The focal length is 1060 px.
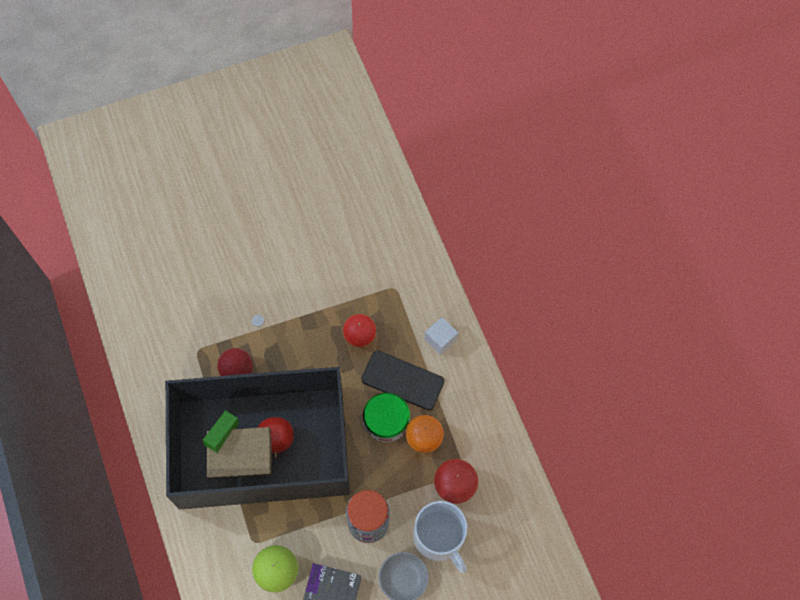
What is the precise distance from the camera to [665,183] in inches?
114.07

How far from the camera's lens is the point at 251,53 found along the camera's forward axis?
7.165ft

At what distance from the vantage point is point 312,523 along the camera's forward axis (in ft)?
6.081

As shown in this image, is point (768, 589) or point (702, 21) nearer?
point (768, 589)

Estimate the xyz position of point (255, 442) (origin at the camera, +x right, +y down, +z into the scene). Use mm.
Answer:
(-248, 244, 1817)

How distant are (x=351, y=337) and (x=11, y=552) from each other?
114.1 centimetres

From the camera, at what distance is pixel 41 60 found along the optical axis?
1.963 meters

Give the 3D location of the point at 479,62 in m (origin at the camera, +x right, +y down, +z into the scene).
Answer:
(0.227, -0.679, 3.031)

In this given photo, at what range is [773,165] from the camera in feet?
9.591

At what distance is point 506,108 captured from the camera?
2.976m

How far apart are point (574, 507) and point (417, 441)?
853mm

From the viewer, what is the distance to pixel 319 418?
75.58 inches

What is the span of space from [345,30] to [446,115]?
775mm

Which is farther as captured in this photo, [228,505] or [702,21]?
[702,21]

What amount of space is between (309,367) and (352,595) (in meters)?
0.421

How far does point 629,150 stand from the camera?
293.3cm
